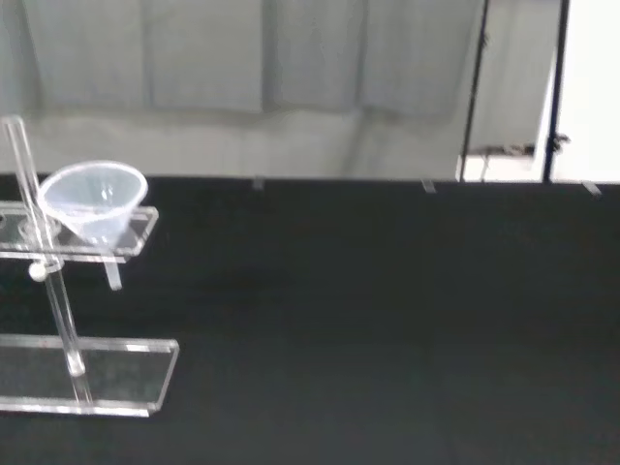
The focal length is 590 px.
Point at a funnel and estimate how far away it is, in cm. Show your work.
Pixel: (94, 200)
Endpoints: (79, 237), (144, 178)
Size in pixels = sqrt((144 - 79)**2 + (237 - 178)**2) = 88 px
Actual size ~ 7.5 cm
Depth = focal length * actual size / size in pixels = 590 * 7.5 / 88 = 50.3 cm
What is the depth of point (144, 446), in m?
0.565
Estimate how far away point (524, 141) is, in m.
1.441
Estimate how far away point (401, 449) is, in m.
0.568
